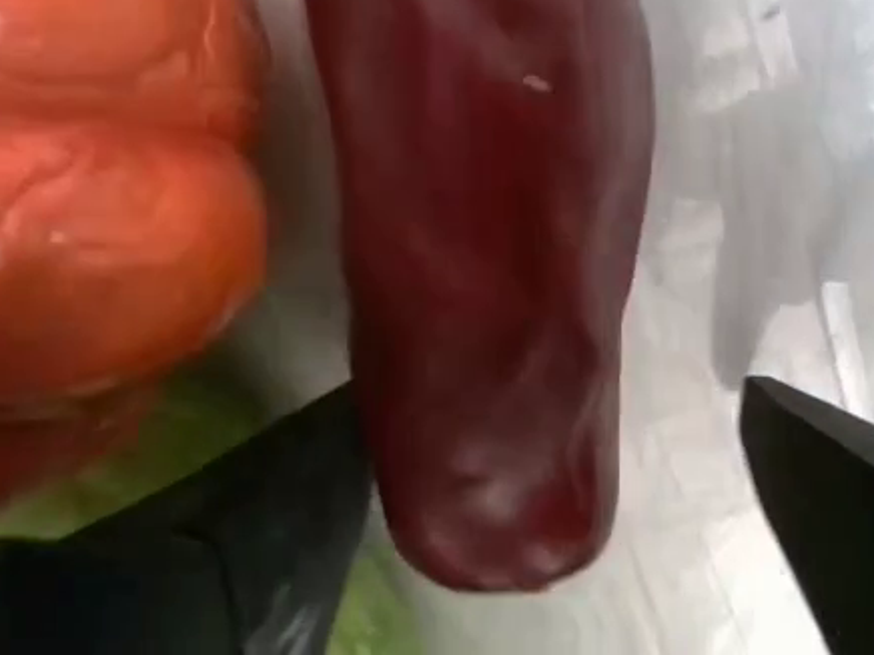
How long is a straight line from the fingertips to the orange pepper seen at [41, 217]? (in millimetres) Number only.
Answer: 77
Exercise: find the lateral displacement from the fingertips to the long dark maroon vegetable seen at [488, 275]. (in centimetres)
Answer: left: 1.1
